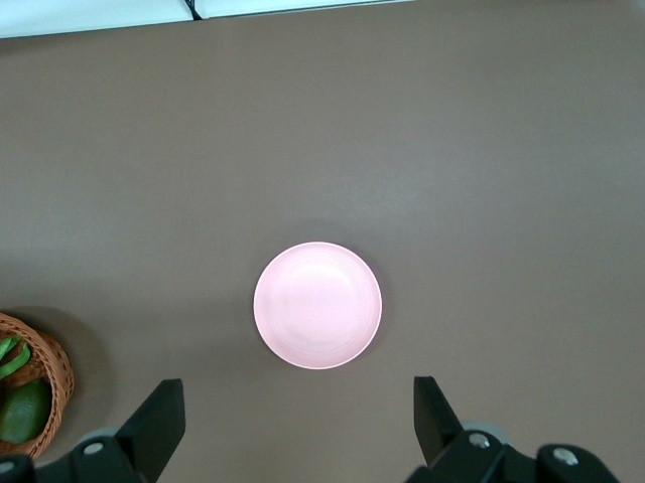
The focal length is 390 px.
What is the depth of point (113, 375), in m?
0.63
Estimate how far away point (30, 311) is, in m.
0.63
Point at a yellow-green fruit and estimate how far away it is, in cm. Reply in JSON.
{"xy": [25, 410], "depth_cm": 55.7}
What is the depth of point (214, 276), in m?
0.62
